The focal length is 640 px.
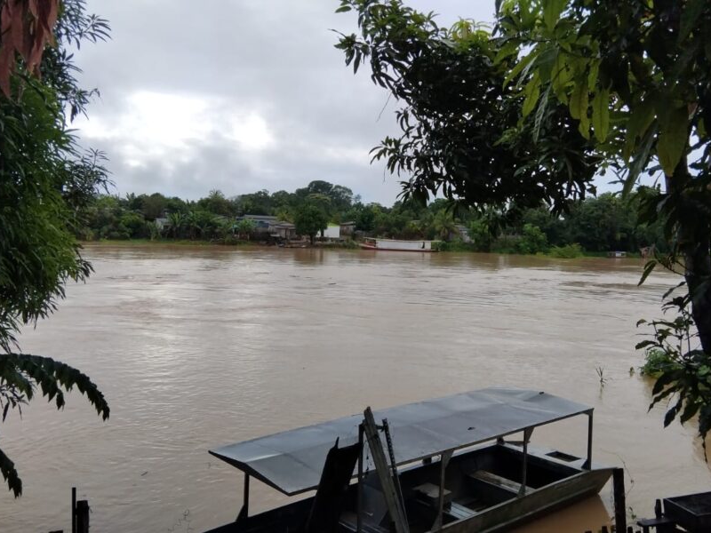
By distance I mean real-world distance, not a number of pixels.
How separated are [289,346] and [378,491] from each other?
9.74m

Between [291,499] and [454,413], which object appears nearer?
[454,413]

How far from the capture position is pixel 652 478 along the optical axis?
23.9ft

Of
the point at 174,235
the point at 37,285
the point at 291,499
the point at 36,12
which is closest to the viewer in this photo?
the point at 36,12

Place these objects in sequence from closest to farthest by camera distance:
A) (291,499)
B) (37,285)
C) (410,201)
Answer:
(410,201)
(37,285)
(291,499)

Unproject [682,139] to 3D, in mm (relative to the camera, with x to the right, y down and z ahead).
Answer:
(627, -243, 1206)

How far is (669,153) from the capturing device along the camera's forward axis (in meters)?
1.21

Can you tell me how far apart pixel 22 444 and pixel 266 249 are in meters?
40.6

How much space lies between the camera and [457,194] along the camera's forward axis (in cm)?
307

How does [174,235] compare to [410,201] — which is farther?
[174,235]

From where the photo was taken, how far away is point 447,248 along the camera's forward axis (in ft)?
173

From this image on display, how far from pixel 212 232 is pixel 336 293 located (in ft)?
98.9

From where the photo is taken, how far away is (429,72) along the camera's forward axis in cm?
305

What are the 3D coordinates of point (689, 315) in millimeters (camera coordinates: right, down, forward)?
(1309, 194, 2462)

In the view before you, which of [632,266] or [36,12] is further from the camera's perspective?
[632,266]

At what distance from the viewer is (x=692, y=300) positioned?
2120 millimetres

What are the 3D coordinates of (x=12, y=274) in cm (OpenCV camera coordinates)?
(-224, 5, 427)

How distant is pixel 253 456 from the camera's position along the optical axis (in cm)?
435

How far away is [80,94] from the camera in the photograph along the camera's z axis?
17.4 ft

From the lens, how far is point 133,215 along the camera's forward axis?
163 feet

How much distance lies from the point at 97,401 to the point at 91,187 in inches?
94.5

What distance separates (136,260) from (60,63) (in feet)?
102

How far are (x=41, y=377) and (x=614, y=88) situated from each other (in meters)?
3.18
